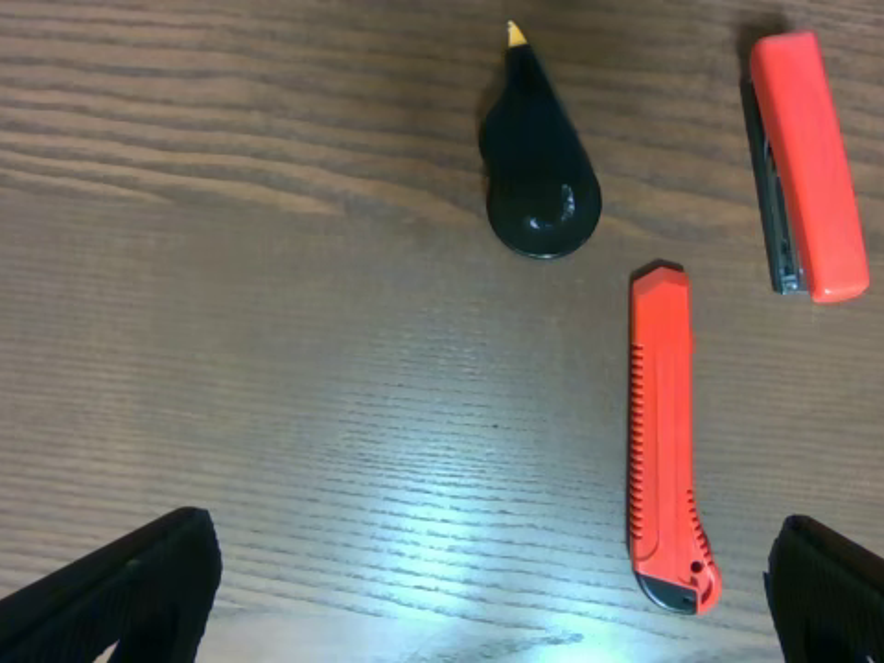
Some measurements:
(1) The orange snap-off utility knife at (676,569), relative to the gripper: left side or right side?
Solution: right
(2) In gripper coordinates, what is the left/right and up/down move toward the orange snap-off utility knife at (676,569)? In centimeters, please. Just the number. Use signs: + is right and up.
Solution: 8.0, -13.0
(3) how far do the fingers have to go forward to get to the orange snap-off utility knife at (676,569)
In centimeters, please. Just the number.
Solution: 11.3
